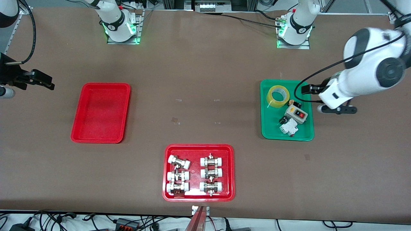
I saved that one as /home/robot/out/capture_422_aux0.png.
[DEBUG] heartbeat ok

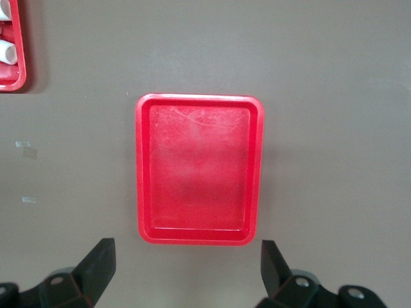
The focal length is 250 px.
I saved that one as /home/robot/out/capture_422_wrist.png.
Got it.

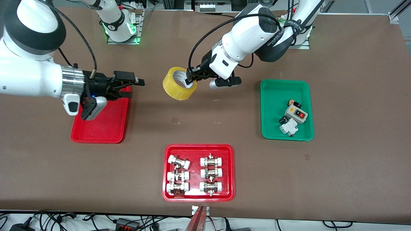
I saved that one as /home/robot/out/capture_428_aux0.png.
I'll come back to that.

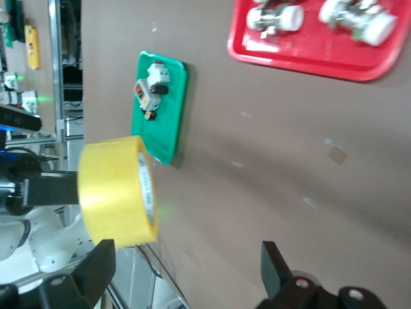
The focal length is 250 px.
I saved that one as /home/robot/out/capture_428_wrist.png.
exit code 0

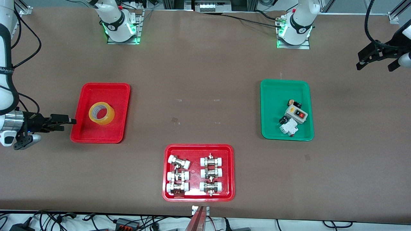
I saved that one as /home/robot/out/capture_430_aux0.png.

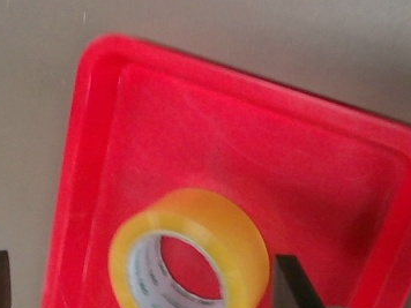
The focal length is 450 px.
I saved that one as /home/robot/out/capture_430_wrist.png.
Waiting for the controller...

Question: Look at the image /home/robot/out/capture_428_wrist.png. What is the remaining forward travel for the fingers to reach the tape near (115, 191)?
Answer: 0.050 meters

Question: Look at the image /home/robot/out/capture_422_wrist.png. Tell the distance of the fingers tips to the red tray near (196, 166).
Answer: 0.394 meters

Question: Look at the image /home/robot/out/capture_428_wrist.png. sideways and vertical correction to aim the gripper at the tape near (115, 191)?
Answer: 0.066 meters to the left and 0.024 meters up

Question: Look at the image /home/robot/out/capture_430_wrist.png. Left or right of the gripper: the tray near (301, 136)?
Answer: Right

